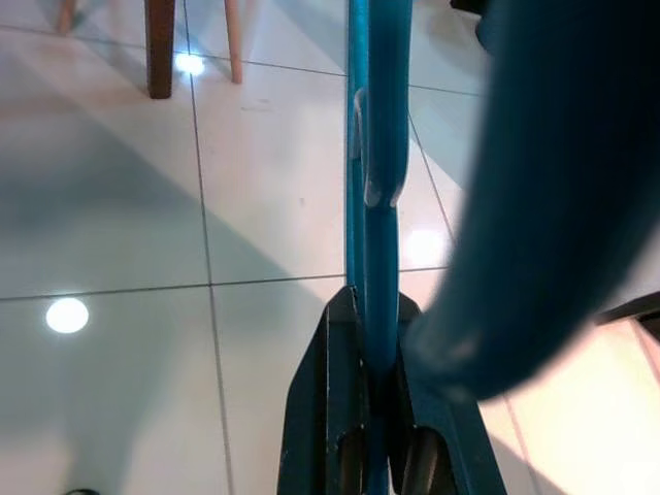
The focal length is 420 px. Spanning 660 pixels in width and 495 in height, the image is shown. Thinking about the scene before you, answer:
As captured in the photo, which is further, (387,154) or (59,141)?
(59,141)

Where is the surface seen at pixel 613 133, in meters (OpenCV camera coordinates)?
(0.047, -0.018, 0.069)

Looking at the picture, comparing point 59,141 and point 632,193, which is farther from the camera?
point 59,141

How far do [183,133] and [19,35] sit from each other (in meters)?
0.381

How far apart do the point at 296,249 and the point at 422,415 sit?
813 mm

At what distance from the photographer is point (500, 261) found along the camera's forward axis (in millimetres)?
84

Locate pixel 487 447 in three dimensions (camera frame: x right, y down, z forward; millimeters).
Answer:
(24, 31, 63)

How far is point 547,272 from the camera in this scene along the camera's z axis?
8.2cm

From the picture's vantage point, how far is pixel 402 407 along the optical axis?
0.224 feet

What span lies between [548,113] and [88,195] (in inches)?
34.95

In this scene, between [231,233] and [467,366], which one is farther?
[231,233]

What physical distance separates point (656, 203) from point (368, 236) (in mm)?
53

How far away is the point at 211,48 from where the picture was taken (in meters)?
1.042

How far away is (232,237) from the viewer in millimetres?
843

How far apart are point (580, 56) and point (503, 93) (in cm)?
1.2

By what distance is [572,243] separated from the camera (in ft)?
0.259

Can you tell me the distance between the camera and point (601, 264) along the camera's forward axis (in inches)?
3.15

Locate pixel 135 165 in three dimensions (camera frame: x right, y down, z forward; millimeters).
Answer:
(-389, -151, 843)

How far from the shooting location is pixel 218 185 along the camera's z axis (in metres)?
0.881

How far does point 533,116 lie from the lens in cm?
7.2

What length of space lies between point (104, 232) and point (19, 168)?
7.91 inches
